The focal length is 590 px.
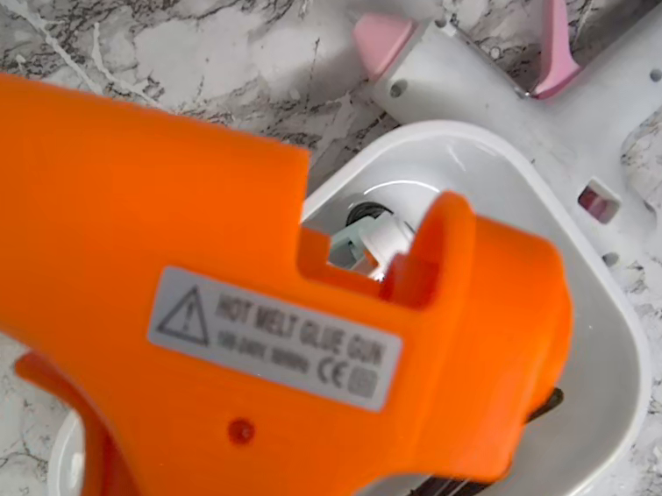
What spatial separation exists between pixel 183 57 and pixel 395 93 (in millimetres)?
103

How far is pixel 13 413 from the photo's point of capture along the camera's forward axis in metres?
0.281

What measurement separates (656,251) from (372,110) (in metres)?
0.159

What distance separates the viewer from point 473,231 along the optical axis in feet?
0.229

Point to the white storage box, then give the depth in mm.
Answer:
(604,328), 270 mm

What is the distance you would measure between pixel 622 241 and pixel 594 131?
0.047 meters

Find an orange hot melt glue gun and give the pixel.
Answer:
(111, 290)

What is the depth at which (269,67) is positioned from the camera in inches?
11.44

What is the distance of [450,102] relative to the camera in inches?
10.47

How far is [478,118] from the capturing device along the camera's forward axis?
0.267 meters

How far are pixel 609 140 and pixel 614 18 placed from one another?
0.226 feet

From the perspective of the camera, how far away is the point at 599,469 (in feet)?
0.860

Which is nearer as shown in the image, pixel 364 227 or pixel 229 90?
pixel 364 227

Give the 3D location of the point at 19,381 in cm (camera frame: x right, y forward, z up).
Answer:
(-16.1, 28.0, -6.5)

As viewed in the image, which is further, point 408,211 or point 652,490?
point 652,490

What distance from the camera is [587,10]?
31.2 cm

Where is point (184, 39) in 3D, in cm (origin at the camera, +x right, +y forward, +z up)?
(-7.3, 28.4, 9.4)

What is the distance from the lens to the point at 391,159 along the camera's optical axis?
25.1 centimetres
